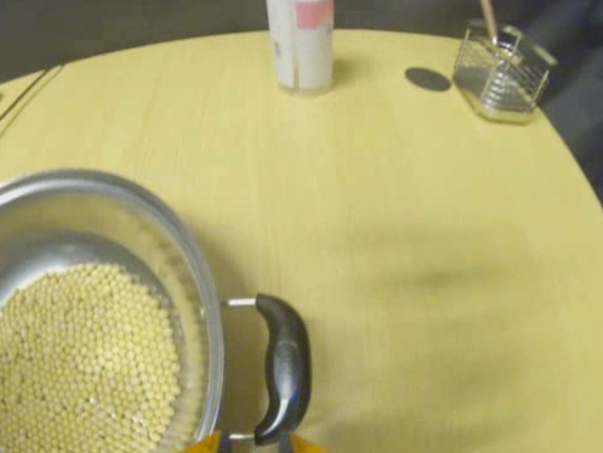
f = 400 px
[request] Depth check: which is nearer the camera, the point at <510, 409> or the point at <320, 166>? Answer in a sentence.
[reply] The point at <510, 409> is in front.
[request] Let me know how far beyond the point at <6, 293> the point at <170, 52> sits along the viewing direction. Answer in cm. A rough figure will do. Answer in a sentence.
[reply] The point at <170, 52> is farther by 23 cm.
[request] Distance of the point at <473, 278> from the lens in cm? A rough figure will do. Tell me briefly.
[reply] Somewhere near 27 cm.
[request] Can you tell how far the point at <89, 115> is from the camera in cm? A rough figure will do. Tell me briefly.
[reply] Roughly 39 cm from the viewpoint.
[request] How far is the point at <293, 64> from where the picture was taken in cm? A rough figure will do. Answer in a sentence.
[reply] That's 36 cm.
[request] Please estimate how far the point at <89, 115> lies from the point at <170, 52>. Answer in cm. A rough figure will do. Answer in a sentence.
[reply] That's roughly 16 cm.
